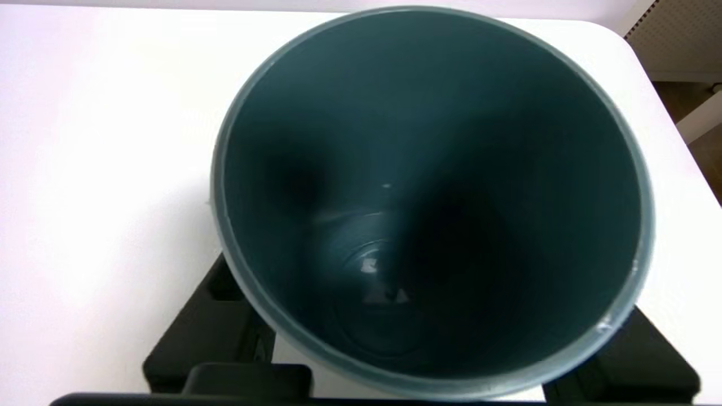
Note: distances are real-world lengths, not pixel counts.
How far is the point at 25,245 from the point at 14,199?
26mm

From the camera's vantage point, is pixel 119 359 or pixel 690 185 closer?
pixel 119 359

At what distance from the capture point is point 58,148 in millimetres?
183

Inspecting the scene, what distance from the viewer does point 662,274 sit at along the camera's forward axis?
180 millimetres

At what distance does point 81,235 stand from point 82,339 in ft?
0.153

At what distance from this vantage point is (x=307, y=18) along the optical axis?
0.241 metres

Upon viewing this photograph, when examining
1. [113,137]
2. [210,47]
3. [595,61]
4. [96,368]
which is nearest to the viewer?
[96,368]

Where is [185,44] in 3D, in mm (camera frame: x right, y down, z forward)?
(-110, -99, 224)

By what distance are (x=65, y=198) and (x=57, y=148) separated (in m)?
0.031

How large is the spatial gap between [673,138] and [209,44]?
29.3 centimetres

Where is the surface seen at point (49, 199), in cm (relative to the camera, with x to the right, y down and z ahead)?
(-14.8, -0.3, 17.0)

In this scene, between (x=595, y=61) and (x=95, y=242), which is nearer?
(x=95, y=242)

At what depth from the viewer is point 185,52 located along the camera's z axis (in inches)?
8.69

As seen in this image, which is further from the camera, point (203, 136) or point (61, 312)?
point (203, 136)

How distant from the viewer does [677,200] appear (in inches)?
7.97

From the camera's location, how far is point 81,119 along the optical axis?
19.2 cm

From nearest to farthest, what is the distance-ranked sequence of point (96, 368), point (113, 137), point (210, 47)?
point (96, 368), point (113, 137), point (210, 47)

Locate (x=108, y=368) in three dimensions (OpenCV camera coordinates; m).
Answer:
(-0.099, 0.063, 0.140)

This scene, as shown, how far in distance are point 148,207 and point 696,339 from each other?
0.859ft

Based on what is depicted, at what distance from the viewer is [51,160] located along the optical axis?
179 millimetres

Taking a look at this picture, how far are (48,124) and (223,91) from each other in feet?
0.291

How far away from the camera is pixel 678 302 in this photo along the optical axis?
17.4 centimetres

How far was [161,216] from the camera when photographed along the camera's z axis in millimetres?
171
